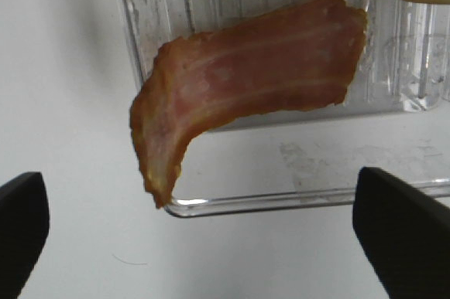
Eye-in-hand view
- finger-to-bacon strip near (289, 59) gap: 3 inches
